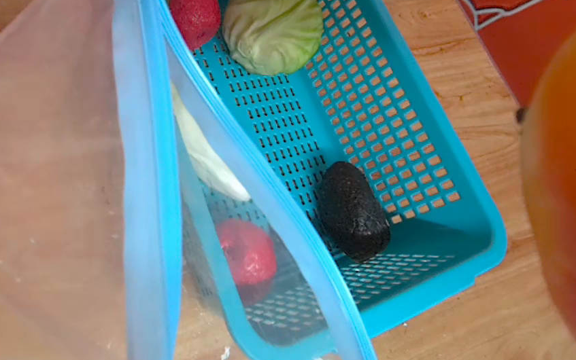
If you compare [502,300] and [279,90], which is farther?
[502,300]

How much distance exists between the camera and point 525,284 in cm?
59.7

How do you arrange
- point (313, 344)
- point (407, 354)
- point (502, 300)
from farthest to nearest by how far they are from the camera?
point (502, 300) → point (407, 354) → point (313, 344)

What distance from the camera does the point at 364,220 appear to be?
17.14 inches

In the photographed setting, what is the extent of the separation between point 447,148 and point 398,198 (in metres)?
0.062

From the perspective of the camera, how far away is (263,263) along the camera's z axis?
365 millimetres

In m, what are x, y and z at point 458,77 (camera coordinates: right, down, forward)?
(0.211, -0.131, 0.684)

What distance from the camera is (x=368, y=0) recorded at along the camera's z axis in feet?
1.522

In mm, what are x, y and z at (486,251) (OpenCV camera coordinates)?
(143, 49, 415)

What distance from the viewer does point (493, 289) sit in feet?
1.868

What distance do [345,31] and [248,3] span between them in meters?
0.112

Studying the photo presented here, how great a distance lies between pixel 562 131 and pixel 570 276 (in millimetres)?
27

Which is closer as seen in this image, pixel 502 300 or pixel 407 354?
pixel 407 354

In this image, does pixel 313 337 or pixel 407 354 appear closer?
pixel 313 337

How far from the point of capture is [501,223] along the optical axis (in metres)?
0.437

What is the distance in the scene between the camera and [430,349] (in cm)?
49.3

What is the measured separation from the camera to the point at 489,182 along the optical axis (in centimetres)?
63.4

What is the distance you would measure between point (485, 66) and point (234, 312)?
583mm

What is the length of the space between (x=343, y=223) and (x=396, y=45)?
15.9cm

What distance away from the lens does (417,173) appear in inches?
18.22

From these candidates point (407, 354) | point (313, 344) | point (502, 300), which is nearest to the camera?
point (313, 344)

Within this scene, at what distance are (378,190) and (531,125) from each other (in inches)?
14.88

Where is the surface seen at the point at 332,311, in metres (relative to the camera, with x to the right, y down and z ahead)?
(0.009, 0.031, 0.129)
